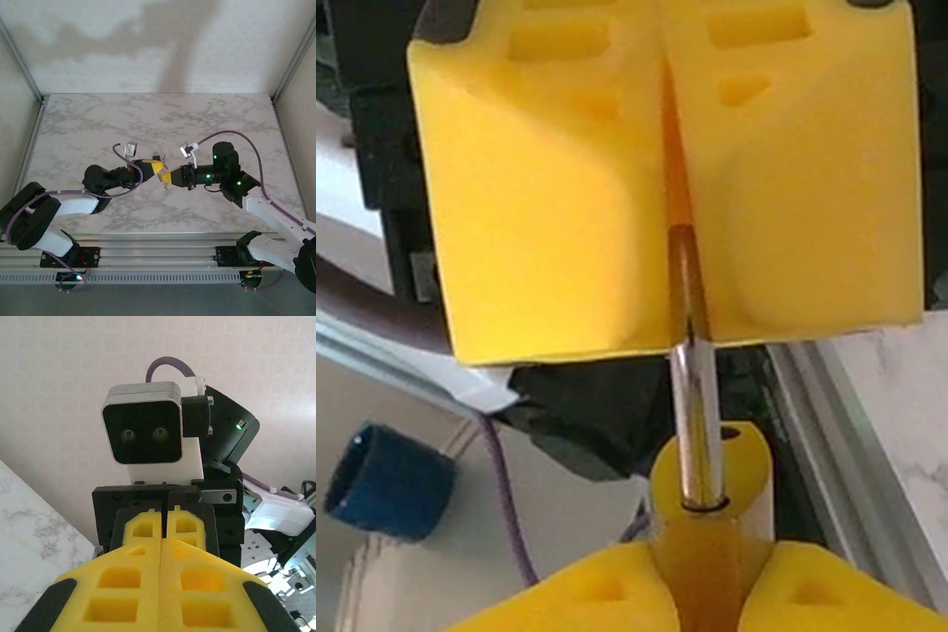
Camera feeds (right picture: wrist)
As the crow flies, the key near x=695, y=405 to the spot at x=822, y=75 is 3.1 centimetres.
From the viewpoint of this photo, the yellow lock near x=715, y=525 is 8.3 centimetres away.
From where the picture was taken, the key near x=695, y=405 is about 8.1 centimetres away.
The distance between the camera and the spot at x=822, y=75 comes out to 8.0 centimetres.
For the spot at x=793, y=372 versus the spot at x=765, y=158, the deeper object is the spot at x=793, y=372.
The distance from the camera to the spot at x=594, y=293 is 7.9 centimetres.
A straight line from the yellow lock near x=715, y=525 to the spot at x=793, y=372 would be 45.0 centimetres long.
